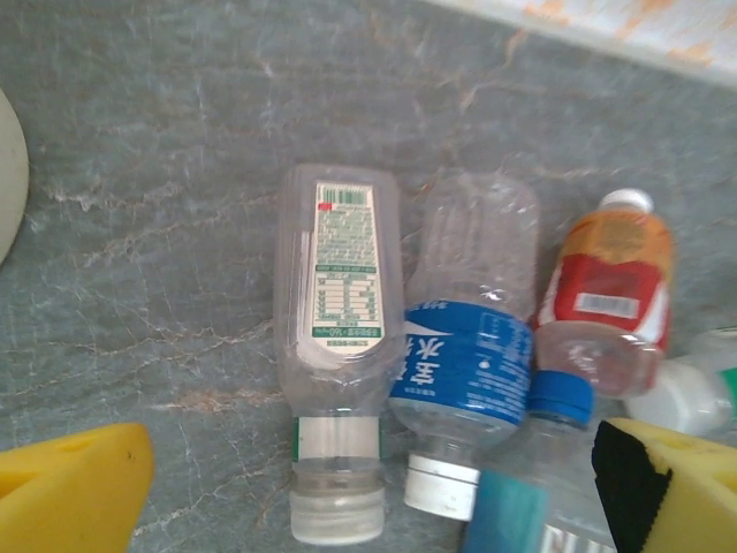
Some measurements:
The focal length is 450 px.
If I crop a thin strip at a time from the left side, which of the Pocari Sweat bottle seen at (458, 394) or the red-labelled bottle seen at (602, 322) stays in the picture longer?
The red-labelled bottle
Is it true that the red-labelled bottle seen at (602, 322) is anywhere but the right half of the image?
No
